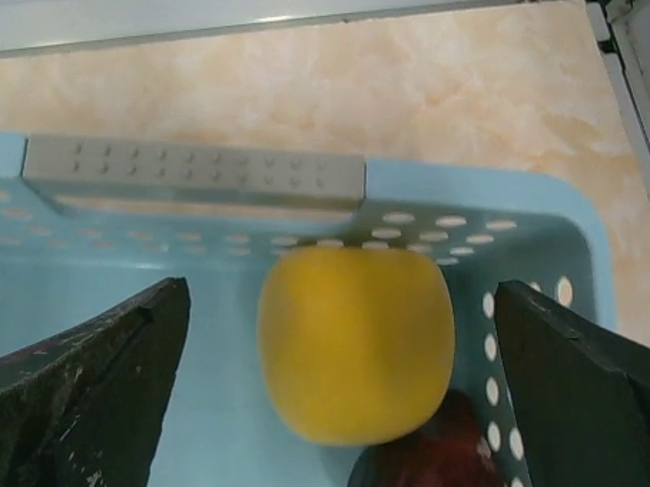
Say how far the light blue basket @ (5, 264) is from the yellow toy fruit @ (354, 321). I need it in millimetres.
=> Looks like 129 millimeters.
Grasp planning: width of the yellow toy fruit (millimetres)?
=> 58 millimeters or so.
I'd like to know which is nearer the camera: the yellow toy fruit or the light blue basket.
=> Should be the yellow toy fruit.
